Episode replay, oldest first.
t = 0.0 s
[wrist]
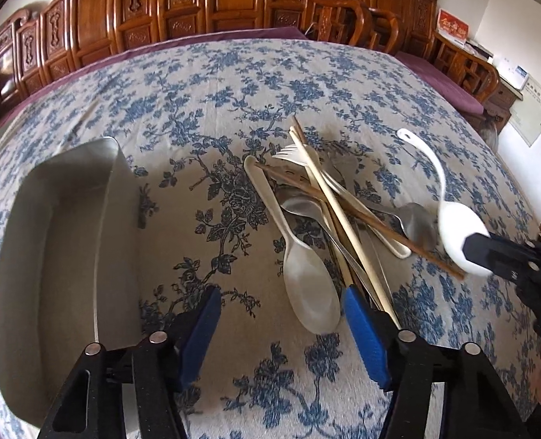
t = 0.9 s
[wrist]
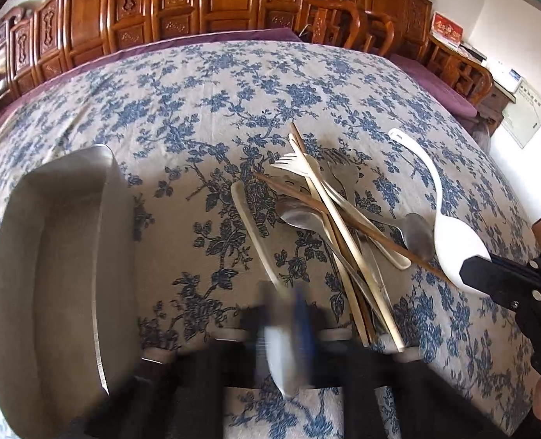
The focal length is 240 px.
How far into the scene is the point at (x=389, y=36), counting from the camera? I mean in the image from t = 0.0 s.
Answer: 57.9 cm
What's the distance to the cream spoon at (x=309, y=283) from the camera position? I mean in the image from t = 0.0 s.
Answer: 14.1 cm
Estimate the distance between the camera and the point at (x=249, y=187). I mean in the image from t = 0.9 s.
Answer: 19.8 cm
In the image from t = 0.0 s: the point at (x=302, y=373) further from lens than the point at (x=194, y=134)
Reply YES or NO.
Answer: NO
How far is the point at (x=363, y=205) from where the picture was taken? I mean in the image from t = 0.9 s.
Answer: 20.0 cm
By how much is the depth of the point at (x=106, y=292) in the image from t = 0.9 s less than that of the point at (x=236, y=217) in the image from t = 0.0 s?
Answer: 8.2 cm
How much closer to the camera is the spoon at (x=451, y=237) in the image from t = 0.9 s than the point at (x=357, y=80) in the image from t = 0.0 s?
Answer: 24.3 cm
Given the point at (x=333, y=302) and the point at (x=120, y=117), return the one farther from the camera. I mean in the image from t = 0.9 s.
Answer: The point at (x=120, y=117)
